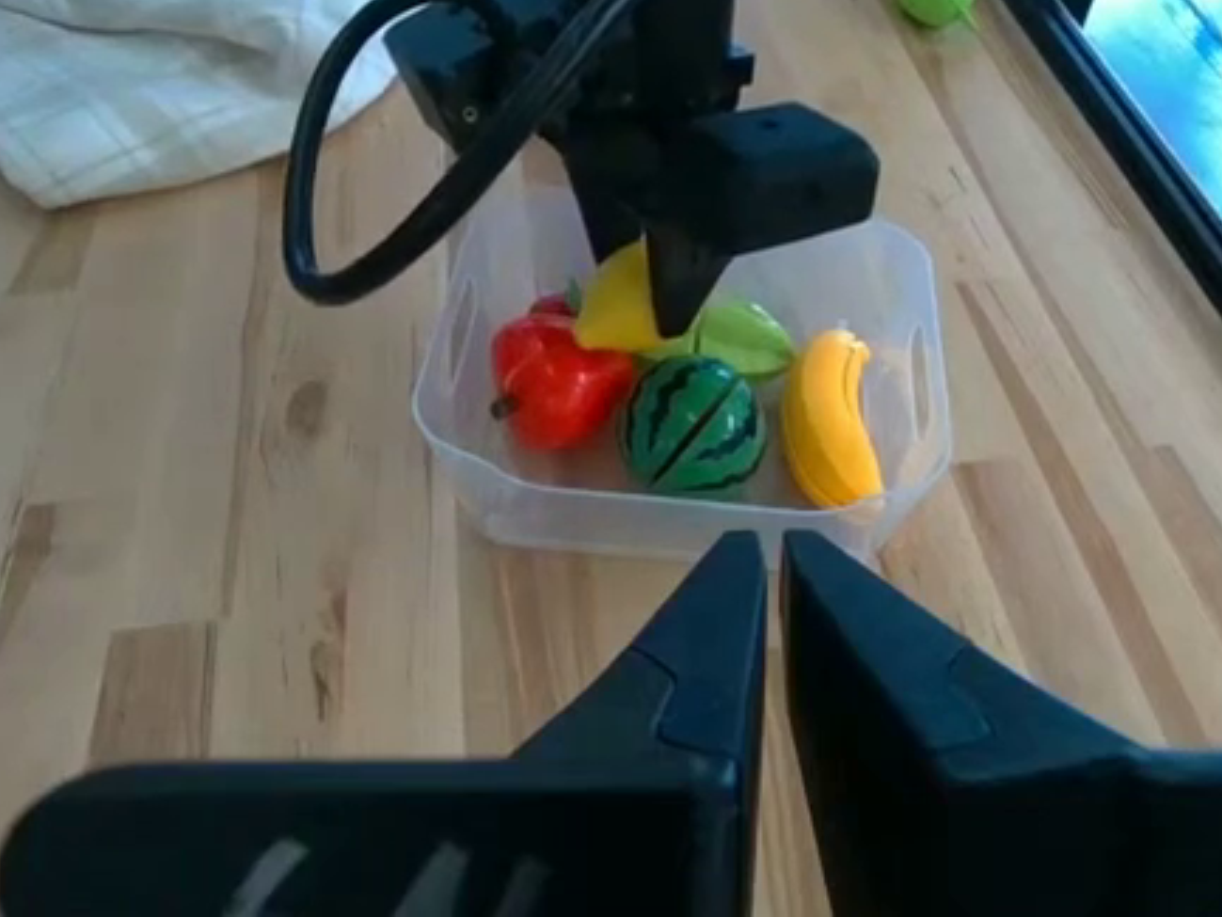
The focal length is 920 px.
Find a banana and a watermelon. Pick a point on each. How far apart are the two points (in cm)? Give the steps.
Banana: pixel (831, 455), depth: about 38.6 cm
Watermelon: pixel (692, 421), depth: about 37.7 cm
Offset in the image plane: about 6.0 cm
Depth offset = 38.6 - 37.7 = 0.9 cm
Total distance = sqrt(offset in the image plane^2 + depth offset^2) = sqrt(6.0^2 + 0.9^2) = 6.1 cm
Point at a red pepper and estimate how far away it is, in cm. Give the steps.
Pixel: (560, 382)
Edges: (491, 346), (606, 419)
Size in the image = sqrt((606 - 491)^2 + (419 - 346)^2) = 136 px
Physical size: about 5.7 cm
Distance = focal length * physical size / size in the image = 920 * 5.7 / 136 = 38.6 cm
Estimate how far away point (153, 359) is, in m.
0.434
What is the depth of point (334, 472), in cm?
40.4
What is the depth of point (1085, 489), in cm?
42.8
